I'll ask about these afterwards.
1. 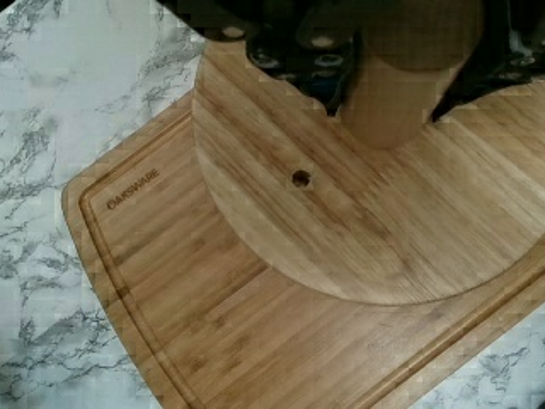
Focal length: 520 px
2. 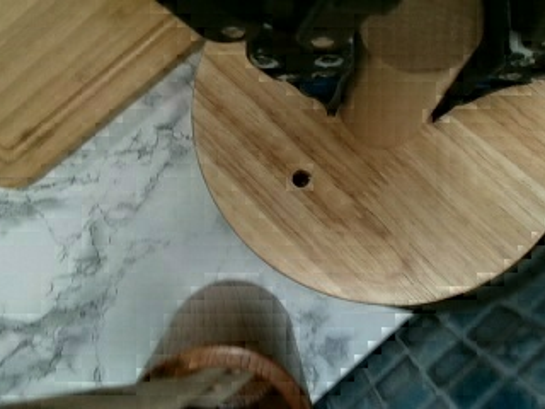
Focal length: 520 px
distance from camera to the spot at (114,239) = 37.8 cm
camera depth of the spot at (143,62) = 35.5 cm
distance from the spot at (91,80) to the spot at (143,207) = 9.2 cm
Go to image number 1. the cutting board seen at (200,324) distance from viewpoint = 39.6 cm
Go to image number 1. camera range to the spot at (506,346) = 37.4 cm
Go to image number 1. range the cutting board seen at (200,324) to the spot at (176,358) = 3.0 cm
